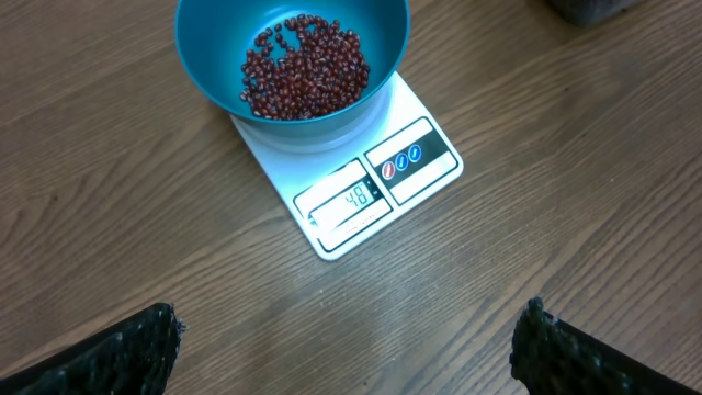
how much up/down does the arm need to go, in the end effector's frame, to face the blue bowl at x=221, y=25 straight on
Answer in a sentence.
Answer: In the tool frame, the up-or-down offset from the tool line to the blue bowl at x=221, y=25 is 72 mm up.
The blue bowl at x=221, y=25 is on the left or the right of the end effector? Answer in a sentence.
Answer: The blue bowl at x=221, y=25 is positioned to the gripper's left.
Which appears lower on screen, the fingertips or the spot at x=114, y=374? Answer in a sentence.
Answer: The spot at x=114, y=374 is lower in the picture.
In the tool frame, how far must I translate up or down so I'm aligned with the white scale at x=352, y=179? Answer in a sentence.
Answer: The up/down move of the end effector in its own frame that lines it up with the white scale at x=352, y=179 is 49 mm down.
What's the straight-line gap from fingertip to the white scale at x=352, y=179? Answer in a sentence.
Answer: The distance separating the white scale at x=352, y=179 from the fingertips is 221 mm.
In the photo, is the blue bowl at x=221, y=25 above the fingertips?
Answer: Yes.
